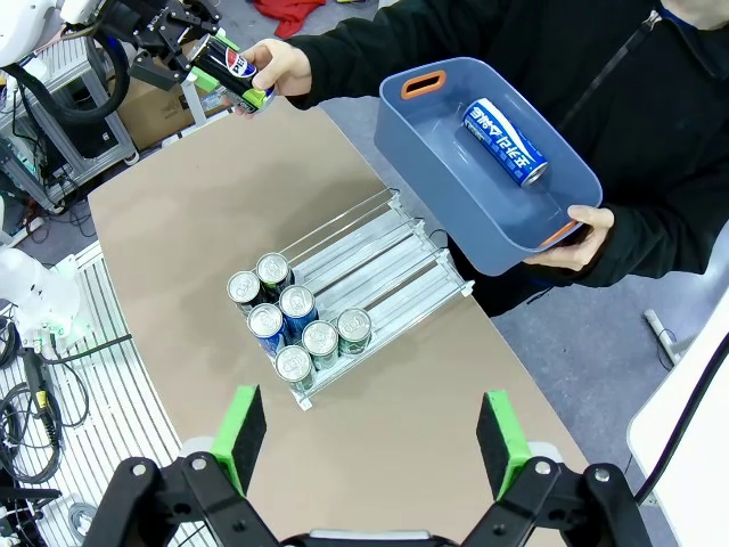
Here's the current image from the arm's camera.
Prompt: what depth is point (509, 357) at
No need to be exact.
Response: Point (509, 357) sits about 72 cm away.

Prompt: Checking: how far is point (469, 376) from my camera right now? No need to be exact.
Response: I'd estimate 70 cm.

Prompt: For this image, determine the depth of point (276, 525). No need to be exact.
Response: The camera is 59 cm from point (276, 525).

Prompt: What's the depth to point (416, 107)? No need to be exact.
Response: Somewhere near 54 cm.

